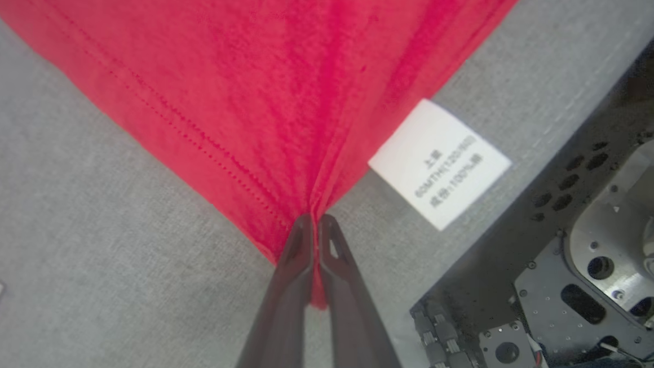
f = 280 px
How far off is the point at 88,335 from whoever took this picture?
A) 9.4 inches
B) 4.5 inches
B
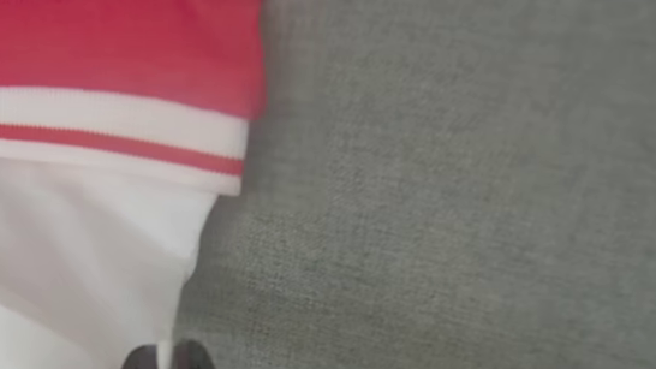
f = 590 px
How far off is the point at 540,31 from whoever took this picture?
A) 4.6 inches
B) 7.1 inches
A
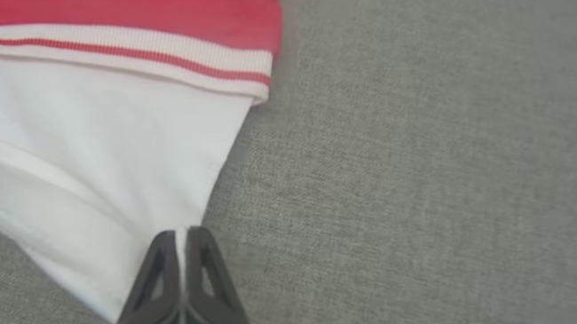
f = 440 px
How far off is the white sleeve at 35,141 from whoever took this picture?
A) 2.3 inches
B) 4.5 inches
B
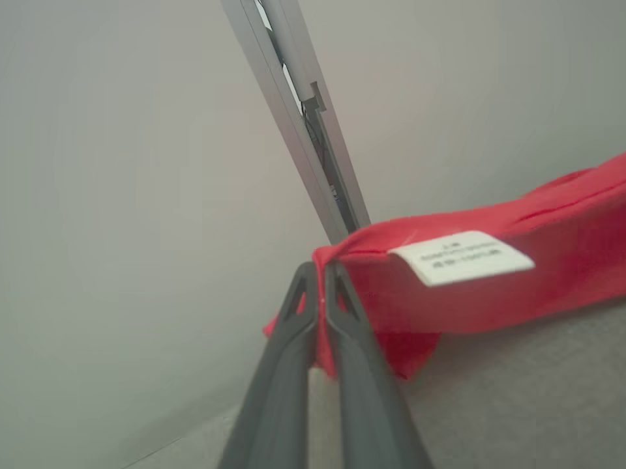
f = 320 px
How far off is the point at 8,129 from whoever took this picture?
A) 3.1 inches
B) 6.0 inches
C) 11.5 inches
C
